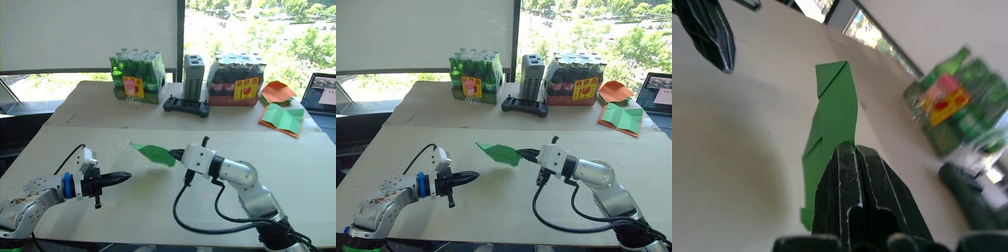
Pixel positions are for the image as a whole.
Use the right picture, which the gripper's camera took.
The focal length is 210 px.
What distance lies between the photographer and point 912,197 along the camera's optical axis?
0.205 feet

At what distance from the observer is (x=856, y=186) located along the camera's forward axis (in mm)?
63

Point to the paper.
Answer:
(835, 115)

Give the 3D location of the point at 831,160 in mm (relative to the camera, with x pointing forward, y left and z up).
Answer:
(76, 3, -13)

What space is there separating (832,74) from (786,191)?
0.382ft

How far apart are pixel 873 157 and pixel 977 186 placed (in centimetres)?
36.8

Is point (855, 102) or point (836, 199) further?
point (855, 102)

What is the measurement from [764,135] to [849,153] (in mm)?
167

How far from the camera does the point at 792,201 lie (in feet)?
0.610

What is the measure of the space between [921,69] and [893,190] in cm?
70.0

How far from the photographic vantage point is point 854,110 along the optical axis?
0.350 ft

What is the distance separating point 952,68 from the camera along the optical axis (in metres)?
0.430

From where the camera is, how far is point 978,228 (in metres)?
0.298

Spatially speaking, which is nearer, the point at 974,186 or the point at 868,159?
the point at 868,159

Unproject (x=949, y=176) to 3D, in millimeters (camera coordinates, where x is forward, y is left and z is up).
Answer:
(350, -187, -90)

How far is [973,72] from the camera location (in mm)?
398

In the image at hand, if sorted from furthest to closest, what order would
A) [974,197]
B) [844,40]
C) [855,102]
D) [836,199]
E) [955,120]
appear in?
[844,40], [955,120], [974,197], [855,102], [836,199]

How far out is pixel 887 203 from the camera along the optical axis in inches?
2.33
